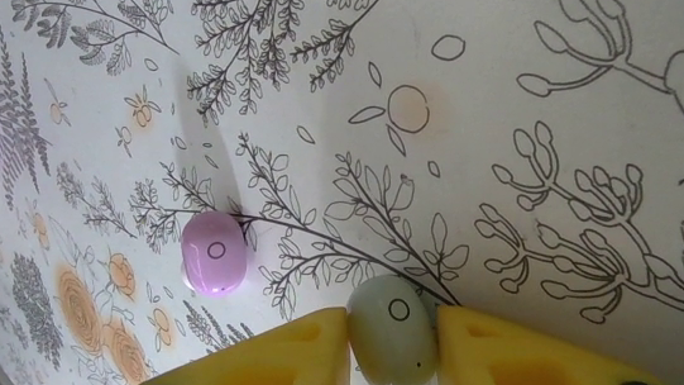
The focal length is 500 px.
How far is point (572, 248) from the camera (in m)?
0.077
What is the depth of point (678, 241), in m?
0.068
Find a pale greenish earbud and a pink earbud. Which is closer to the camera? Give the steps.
Pale greenish earbud: pixel (392, 331), depth: about 9.0 cm
Pink earbud: pixel (214, 252), depth: about 11.8 cm
Comparison: 9.0 < 11.8
Closer: pale greenish earbud
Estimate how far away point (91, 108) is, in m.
0.166
